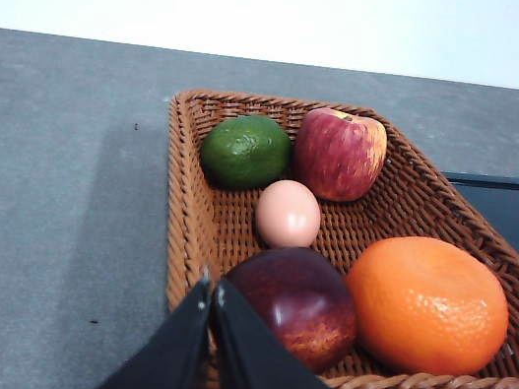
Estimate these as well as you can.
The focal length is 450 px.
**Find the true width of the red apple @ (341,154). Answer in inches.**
roughly 2.7 inches

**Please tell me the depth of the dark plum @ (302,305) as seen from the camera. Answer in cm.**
Looks like 19.4 centimetres.

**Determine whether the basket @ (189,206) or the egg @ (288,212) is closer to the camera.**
The basket is closest.

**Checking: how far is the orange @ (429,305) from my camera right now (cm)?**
Roughly 20.7 centimetres from the viewpoint.

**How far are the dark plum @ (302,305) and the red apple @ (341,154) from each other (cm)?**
My estimate is 16.8 centimetres.

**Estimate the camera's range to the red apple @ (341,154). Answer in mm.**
333 millimetres, roughly.

